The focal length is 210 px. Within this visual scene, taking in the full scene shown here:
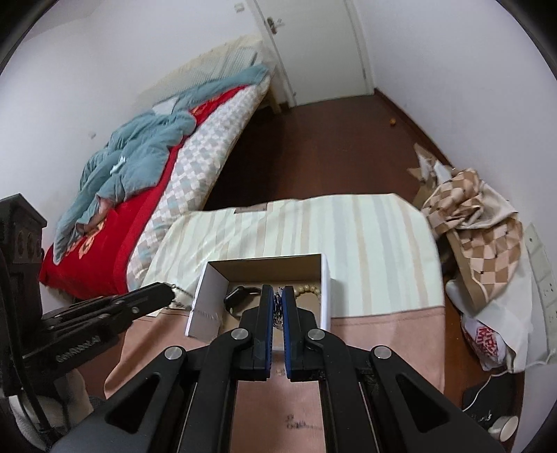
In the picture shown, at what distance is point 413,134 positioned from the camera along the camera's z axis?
1148 mm

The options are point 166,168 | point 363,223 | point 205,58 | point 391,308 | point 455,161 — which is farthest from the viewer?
point 205,58

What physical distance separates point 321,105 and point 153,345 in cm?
223.5

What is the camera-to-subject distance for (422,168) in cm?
66.3

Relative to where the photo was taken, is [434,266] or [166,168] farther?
[166,168]

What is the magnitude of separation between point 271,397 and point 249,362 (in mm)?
239

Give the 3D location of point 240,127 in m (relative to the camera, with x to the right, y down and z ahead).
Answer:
(-0.187, -0.547, 0.970)

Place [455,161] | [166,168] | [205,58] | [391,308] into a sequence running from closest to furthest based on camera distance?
[391,308]
[166,168]
[455,161]
[205,58]

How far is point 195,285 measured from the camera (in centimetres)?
36.0

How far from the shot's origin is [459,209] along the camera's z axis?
468mm

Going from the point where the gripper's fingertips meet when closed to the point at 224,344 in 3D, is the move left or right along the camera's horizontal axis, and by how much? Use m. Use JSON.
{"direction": "left", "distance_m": 0.020}

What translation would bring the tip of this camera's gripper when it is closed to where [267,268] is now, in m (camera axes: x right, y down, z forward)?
(-0.015, 0.009, 0.176)

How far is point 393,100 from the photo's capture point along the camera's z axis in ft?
4.432

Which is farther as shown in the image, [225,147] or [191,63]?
[191,63]

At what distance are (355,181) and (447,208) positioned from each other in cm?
61.9

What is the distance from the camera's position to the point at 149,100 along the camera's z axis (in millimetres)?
1773

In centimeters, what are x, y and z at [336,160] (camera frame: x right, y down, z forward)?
(35.7, -45.7, 119.9)

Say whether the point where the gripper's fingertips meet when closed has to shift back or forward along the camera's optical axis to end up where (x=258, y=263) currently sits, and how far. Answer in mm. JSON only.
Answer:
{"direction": "forward", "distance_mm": 167}

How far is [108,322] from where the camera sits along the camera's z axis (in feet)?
0.291

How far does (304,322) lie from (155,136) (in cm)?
92.9

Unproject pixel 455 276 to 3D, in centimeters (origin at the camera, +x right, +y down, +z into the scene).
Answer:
(59.4, 13.4, 52.3)

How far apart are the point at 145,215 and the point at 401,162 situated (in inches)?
49.32

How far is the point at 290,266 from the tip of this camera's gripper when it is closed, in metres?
0.165

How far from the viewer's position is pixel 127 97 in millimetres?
1704

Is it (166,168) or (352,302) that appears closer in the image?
(352,302)

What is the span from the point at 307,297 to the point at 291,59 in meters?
2.174

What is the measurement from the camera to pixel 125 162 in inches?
27.18
